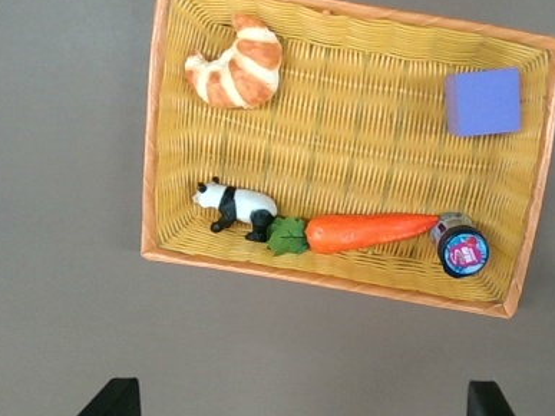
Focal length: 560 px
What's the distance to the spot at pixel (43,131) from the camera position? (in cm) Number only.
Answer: 64.7
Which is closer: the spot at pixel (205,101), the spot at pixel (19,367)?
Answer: spot at pixel (205,101)
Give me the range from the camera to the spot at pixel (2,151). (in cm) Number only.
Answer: 65.9
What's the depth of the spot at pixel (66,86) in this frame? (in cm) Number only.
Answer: 63.5
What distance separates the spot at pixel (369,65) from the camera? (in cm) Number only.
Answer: 58.5
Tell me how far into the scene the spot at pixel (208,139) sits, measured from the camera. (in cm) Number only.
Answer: 62.1
